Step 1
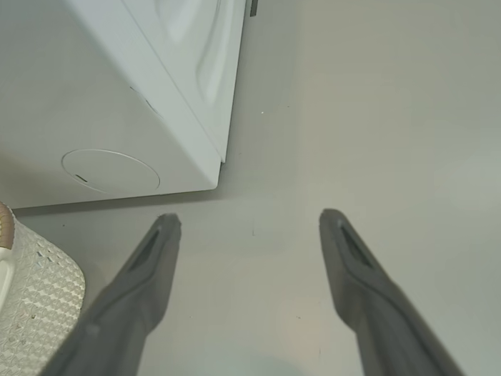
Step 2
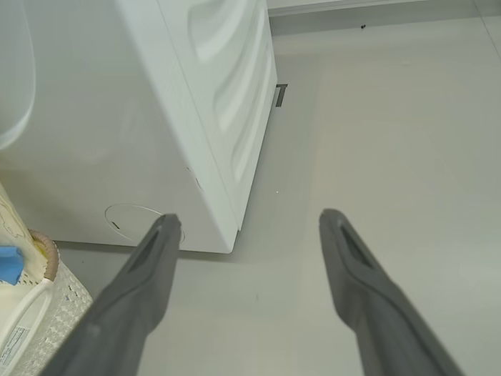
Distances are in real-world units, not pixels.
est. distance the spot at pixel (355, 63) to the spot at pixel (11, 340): 31.2 inches.
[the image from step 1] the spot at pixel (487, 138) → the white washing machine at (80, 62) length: 16.6 inches.
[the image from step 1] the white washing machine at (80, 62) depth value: 10.3 inches.
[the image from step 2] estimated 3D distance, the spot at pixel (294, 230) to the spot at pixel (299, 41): 23.0 inches.
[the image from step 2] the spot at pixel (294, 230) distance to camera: 21.2 inches.
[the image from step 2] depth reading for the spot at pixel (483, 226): 19.3 inches.
